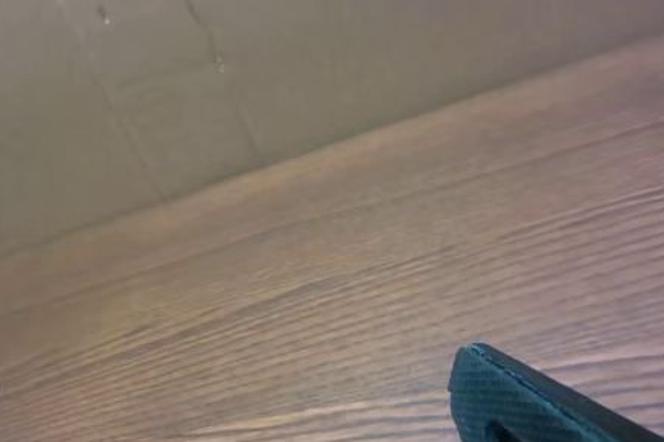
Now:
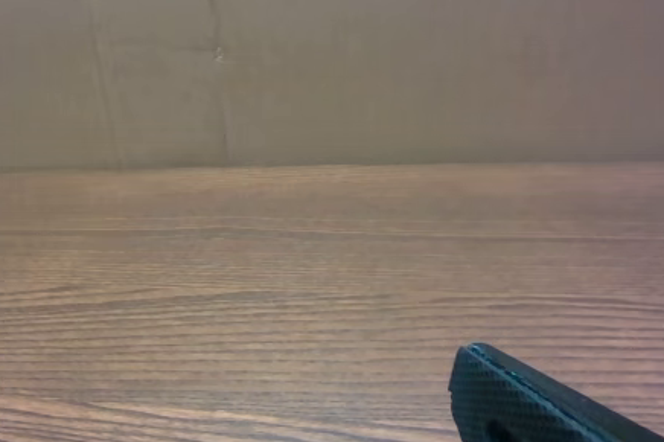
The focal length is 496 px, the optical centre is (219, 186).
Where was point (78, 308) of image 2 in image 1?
[154, 345]
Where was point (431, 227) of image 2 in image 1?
[480, 164]
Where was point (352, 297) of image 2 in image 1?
[415, 260]
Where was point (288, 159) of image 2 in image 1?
[319, 141]
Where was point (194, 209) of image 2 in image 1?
[240, 218]
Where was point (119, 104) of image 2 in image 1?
[143, 141]
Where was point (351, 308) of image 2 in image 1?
[416, 271]
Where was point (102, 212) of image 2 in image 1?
[157, 247]
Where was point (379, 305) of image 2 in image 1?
[444, 259]
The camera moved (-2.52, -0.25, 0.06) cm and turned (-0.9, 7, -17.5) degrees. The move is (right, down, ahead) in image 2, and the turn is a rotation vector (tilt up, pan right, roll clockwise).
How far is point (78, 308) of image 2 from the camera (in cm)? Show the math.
Same point in image 1: (154, 345)
Lens distortion: small
Corrected for the turn = (154, 345) rotated by (0.9, -7, 17.5) degrees = (47, 304)
Shift in x = 47 − 78 = -31 px
Pixels from centre = 47 − 219 = -172 px
Depth = (focal length × move right − pixels from centre × move ahead) ÷ shift = (496 × (-2.52) − (-172) × 0.06) ÷ (-31) = (-1249.92 − (-10.32)) ÷ (-31) = -1239.6 ÷ (-31) = 40.0 cm
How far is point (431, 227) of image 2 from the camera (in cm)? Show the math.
Same point in image 1: (480, 164)
Lens distortion: small
Corrected for the turn = (480, 164) rotated by (0.9, -7, 17.5) degrees = (404, 224)
Shift in x = 404 − 431 = -27 px
Pixels from centre = 404 − 219 = 185 px
Depth = (focal length × move right − pixels from centre × move ahead) ÷ shift = (496 × (-2.52) − 185 × 0.06) ÷ (-27) = (-1249.92 − 11.1) ÷ (-27) = -1261.02 ÷ (-27) = 46.7 cm
